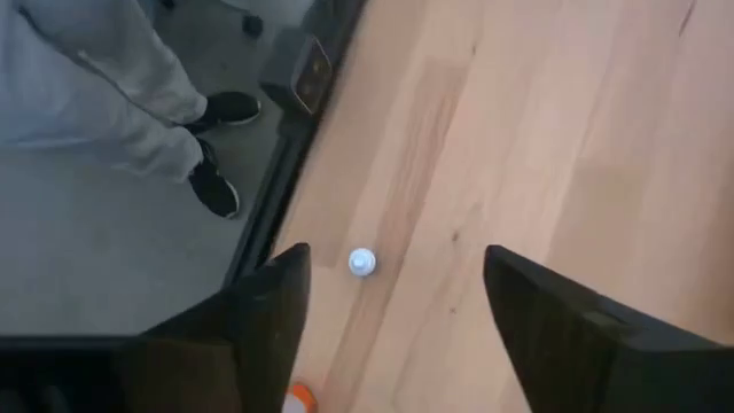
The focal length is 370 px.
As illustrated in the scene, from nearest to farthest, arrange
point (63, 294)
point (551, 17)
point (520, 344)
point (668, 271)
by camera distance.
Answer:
1. point (520, 344)
2. point (668, 271)
3. point (551, 17)
4. point (63, 294)

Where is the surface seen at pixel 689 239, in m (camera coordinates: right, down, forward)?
(0.220, 0.023, 0.250)

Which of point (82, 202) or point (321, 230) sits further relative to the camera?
point (82, 202)

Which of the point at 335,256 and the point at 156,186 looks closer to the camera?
the point at 335,256

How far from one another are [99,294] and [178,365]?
1.326 m

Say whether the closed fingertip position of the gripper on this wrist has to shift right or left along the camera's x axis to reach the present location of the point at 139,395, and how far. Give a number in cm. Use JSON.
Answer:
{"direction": "left", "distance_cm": 3.3}

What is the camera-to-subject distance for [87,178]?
3.828 ft

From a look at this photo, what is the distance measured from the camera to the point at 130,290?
3.528 ft

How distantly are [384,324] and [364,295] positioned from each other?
2.5 cm

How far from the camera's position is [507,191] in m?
0.270

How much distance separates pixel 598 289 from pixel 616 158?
0.094 metres

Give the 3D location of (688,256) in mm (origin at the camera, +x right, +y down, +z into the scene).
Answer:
(218, 34, 248)

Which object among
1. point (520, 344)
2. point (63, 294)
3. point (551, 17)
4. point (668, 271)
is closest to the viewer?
point (520, 344)

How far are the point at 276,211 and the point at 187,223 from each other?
0.912 m

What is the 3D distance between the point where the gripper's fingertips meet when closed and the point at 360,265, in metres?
0.153

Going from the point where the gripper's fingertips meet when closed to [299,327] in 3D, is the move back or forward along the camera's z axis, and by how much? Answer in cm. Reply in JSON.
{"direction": "back", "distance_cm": 2.3}

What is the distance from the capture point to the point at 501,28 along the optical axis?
0.949ft

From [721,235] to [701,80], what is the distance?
0.111 metres

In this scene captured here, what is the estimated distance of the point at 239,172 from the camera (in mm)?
1035

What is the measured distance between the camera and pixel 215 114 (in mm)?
1022

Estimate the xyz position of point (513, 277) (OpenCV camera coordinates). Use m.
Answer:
(0.035, 0.017, 0.088)

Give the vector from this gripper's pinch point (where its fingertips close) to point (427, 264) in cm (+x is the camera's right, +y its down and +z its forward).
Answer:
(3.4, 2.4, 16.1)

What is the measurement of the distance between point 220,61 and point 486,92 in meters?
1.014

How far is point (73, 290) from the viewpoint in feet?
3.639

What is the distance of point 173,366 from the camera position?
0.132 feet

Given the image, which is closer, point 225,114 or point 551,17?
point 551,17

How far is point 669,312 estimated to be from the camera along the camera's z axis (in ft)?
0.803
